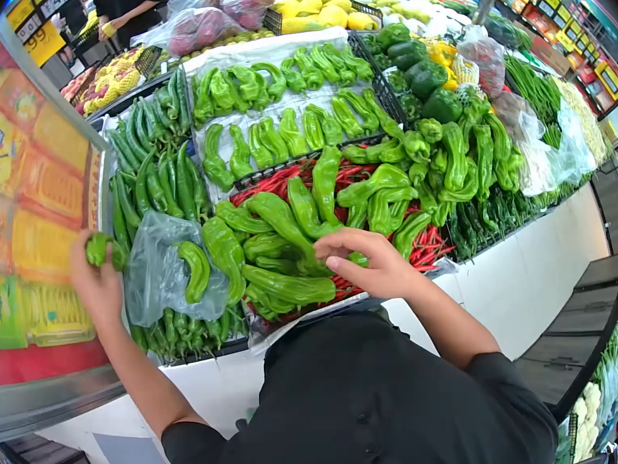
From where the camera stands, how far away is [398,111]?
56.3cm

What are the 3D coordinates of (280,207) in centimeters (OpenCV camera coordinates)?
(-5.3, -4.6, 45.6)

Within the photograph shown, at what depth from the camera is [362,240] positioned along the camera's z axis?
0.965 feet

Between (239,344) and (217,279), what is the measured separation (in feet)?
0.590

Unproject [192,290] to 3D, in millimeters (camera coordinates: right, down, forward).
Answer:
(-216, 108, 416)

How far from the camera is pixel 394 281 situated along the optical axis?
29.1 cm

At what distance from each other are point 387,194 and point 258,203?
24.2 centimetres

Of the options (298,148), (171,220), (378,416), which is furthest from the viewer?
(298,148)

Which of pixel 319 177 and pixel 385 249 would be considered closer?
pixel 385 249

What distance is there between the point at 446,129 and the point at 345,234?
0.377m

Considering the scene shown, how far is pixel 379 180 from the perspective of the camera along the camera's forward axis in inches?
17.14

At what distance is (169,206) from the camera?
0.447 metres

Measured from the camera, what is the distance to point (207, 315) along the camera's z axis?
42.4cm

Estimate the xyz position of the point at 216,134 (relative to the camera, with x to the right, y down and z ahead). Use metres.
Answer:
(-0.234, -0.250, 0.566)

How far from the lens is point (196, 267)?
442mm

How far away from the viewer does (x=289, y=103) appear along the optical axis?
62.8 cm

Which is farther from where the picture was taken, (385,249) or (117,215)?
(117,215)

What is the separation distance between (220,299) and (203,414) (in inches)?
55.73

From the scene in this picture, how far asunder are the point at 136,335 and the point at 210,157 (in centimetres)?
44.6

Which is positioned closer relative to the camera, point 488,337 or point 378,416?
point 378,416

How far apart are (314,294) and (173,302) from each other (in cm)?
27.9

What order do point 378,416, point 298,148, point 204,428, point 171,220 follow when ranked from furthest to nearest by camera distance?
point 298,148, point 171,220, point 204,428, point 378,416

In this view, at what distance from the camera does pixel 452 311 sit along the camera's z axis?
0.975 ft
